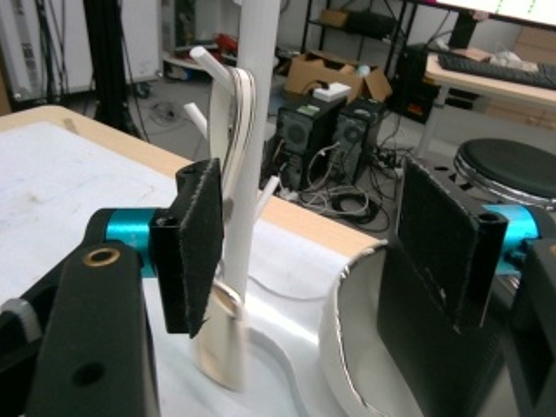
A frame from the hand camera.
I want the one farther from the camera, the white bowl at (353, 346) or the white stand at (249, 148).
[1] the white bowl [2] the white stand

[1] the white bowl

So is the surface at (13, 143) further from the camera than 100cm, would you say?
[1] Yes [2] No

[2] No

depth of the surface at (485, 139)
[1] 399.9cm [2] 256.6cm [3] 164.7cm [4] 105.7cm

[4] 105.7cm

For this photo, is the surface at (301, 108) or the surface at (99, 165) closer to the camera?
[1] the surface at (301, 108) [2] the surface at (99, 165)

[2] the surface at (99, 165)

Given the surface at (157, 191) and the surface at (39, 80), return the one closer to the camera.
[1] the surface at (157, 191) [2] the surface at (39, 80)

[1] the surface at (157, 191)

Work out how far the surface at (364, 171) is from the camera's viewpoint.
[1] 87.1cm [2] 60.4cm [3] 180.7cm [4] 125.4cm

[3] 180.7cm

